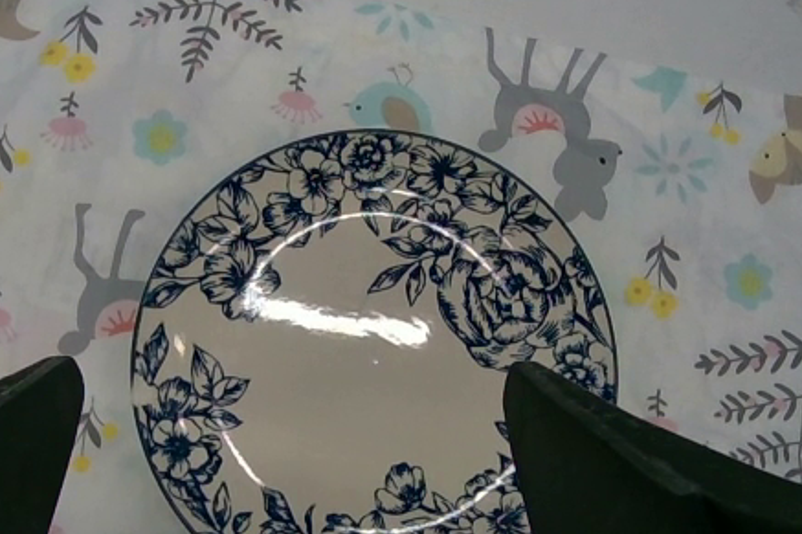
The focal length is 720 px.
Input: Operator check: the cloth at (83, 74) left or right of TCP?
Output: left
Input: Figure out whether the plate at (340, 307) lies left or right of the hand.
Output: right
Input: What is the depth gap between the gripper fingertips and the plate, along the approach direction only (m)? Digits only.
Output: 0.124
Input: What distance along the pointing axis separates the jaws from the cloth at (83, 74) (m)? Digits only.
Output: 0.221
